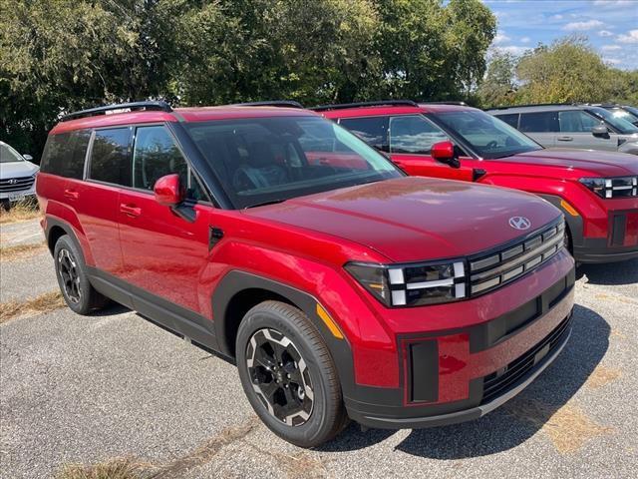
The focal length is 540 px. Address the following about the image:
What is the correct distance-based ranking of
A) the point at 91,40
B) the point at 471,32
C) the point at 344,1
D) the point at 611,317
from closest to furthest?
the point at 611,317 < the point at 91,40 < the point at 344,1 < the point at 471,32

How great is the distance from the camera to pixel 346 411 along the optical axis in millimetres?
2664

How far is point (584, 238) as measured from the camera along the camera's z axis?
4934 millimetres

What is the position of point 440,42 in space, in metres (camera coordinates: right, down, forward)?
(8.85, -14.38, 39.34)

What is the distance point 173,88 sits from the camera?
64.3 ft

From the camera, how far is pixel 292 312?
8.89ft

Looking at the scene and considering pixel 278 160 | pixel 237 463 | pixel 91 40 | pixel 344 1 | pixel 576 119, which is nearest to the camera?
pixel 237 463

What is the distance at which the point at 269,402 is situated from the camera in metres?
3.00

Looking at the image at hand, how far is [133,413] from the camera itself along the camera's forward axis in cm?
338

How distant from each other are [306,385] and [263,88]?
69.2 feet

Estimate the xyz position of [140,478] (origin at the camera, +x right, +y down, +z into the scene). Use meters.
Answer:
(-0.91, 1.21, 2.73)

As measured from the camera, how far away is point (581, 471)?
2590 millimetres

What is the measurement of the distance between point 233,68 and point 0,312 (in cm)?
1672

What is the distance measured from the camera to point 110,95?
18.0m

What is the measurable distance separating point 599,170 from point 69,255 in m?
4.99

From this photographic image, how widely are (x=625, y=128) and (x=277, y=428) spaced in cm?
1042

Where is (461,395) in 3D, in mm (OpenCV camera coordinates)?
(650, 714, 2465)

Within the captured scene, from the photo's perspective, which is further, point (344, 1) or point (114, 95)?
point (344, 1)

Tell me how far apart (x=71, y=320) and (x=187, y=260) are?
2.35 meters

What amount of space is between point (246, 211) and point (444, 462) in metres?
1.70

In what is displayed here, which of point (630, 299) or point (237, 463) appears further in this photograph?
point (630, 299)

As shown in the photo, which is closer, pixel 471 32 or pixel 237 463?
pixel 237 463

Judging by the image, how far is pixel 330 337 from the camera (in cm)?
253
